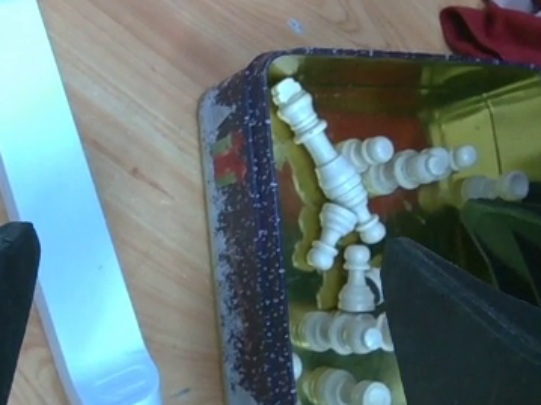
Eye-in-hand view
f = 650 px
Let me know whether the spot at (89,76) is farther from the camera than 41 centimeters.
no
Length of the straight line joining the spot at (253,220) and the spot at (89,76)? Measure in cm.
9.0 centimeters
The spot at (235,188) vs the spot at (377,179), which is nearer the lens?
the spot at (235,188)
What's the depth to the spot at (273,273)? Measure in cm.
22.5 centimeters
